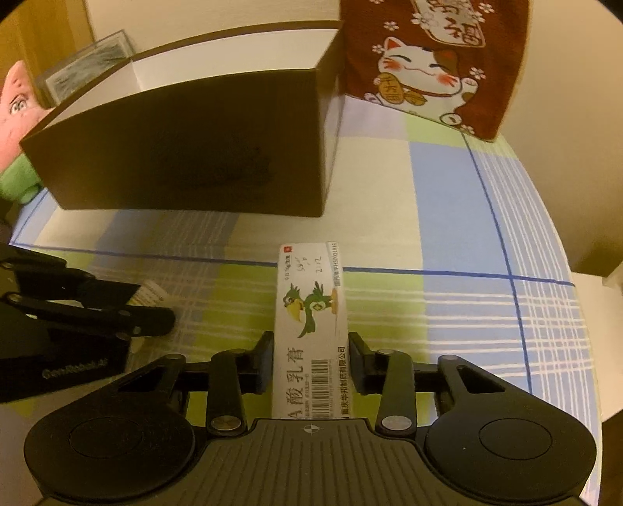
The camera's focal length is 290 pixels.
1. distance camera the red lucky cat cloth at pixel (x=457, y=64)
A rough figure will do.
24 cm.
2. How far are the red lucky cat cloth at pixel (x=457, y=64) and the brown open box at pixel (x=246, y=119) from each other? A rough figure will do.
26 cm.
